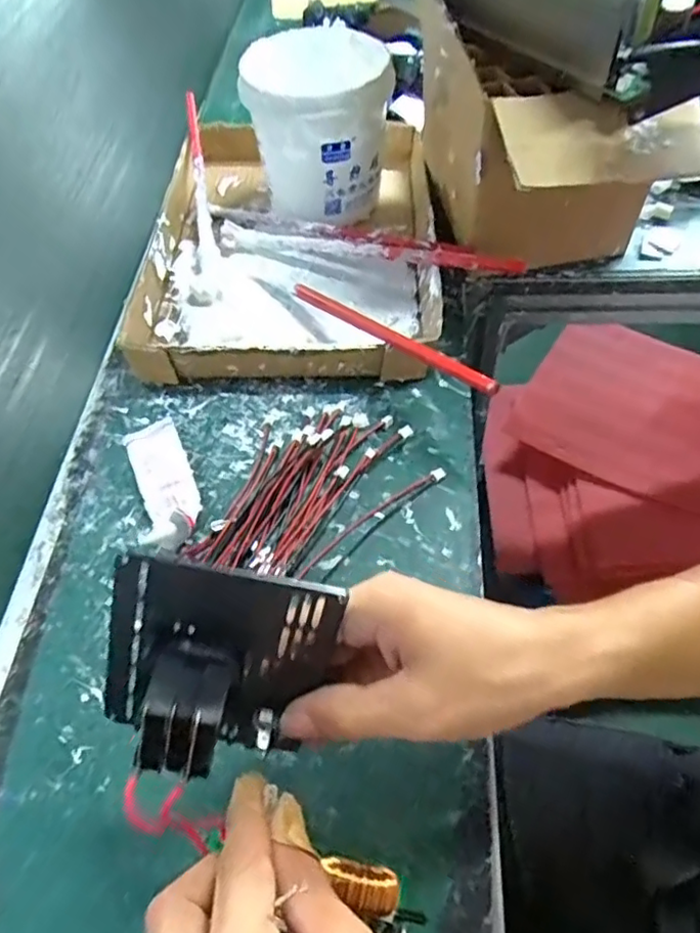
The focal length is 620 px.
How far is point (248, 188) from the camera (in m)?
0.521
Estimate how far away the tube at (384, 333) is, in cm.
43.3
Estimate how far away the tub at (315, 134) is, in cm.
56.3
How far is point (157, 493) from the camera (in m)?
0.394
